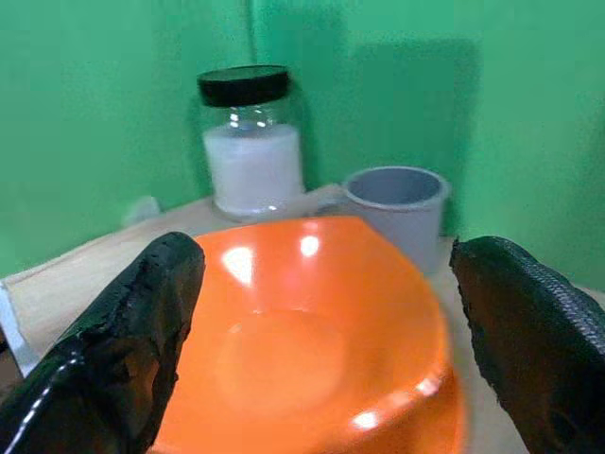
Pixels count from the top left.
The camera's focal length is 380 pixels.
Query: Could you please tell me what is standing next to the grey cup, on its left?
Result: A clear jar with a black lid is standing to the left of the grey cup.
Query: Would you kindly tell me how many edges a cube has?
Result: Twelve edges
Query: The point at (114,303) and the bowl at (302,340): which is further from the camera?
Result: The bowl at (302,340) is farther.
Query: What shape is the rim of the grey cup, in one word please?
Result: Round
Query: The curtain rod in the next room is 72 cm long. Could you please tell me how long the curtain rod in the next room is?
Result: The curtain rod in the next room is 72 cm long.
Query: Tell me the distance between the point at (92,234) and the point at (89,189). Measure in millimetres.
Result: It comes to 50 mm.
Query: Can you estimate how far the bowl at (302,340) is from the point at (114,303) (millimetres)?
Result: 208 mm or so.
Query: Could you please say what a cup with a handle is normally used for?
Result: Holding drinks
